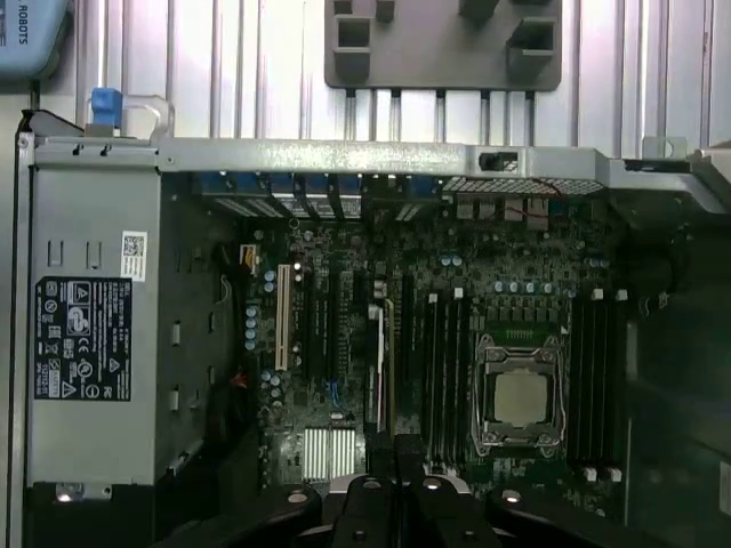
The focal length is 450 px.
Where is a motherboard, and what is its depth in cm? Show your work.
Pixel: (460, 324)
Edge pixels: (245, 351), (621, 357)
Size in the image = sqrt((621 - 245)**2 + (357 - 351)**2) = 376 px
Actual size ~ 31.6 cm
Depth = focal length * actual size / size in the image = 450 * 31.6 / 376 = 37.8 cm
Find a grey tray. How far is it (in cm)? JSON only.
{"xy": [432, 45], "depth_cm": 39.2}
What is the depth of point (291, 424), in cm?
37.7
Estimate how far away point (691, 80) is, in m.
0.401
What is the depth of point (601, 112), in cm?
40.0
